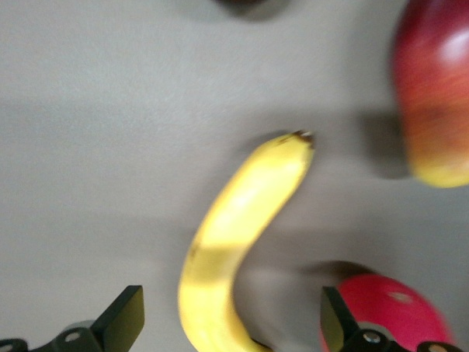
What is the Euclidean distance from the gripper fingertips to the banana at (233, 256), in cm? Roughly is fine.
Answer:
4
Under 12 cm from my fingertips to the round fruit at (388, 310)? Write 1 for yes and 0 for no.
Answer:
1
